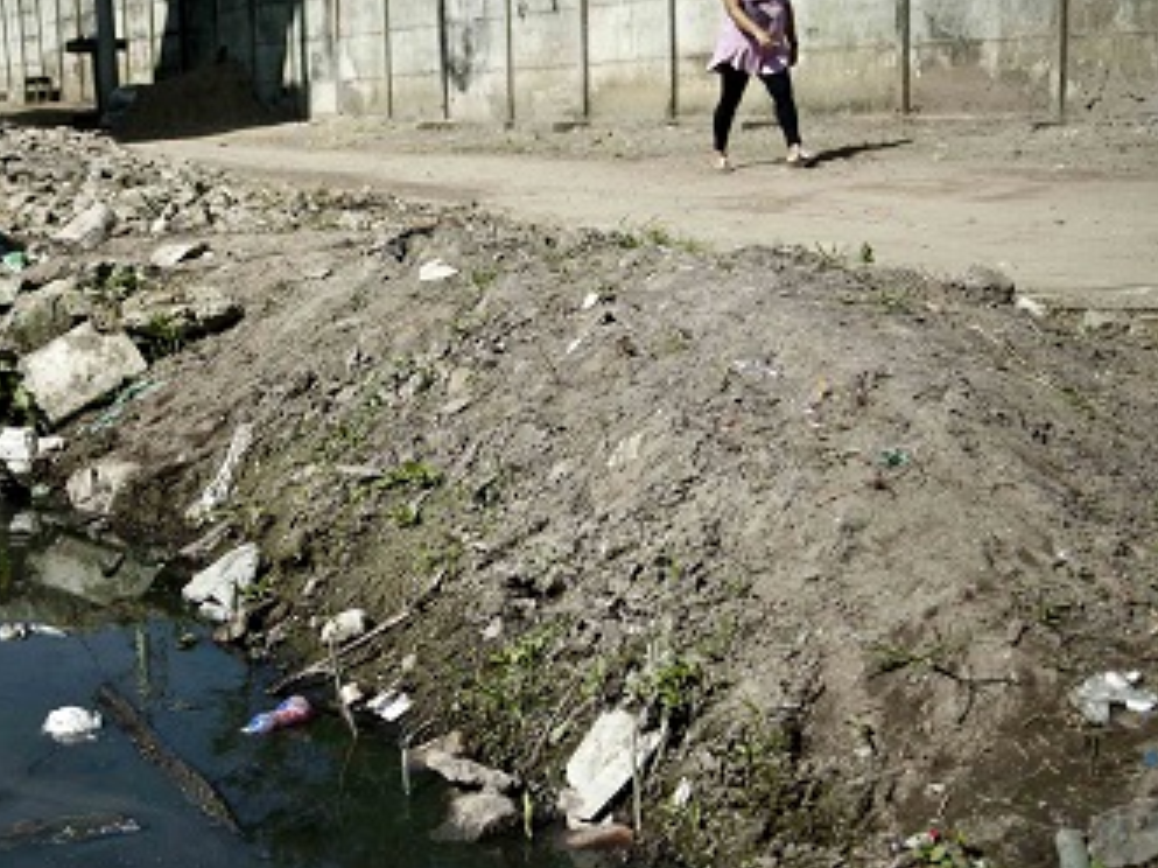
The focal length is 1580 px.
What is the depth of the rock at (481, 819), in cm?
328.9
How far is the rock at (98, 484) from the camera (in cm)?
570.3
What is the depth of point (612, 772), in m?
3.299
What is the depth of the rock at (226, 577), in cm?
472.3
